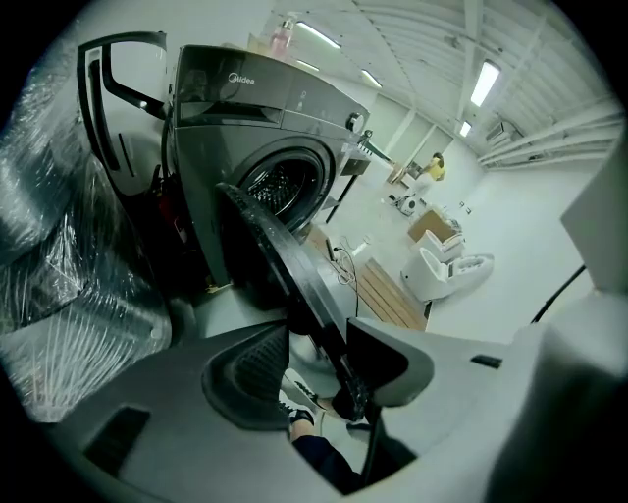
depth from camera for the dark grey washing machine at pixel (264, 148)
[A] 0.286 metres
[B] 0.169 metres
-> [A]
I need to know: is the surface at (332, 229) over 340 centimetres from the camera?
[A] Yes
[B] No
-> [B]
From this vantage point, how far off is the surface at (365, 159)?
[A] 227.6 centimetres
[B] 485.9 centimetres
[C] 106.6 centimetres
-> [C]
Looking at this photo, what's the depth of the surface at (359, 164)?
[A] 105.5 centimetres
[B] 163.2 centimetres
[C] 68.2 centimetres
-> [A]
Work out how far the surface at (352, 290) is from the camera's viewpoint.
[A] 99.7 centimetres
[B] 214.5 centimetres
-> [A]
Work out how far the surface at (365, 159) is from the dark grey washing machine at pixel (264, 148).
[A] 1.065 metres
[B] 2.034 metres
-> [A]
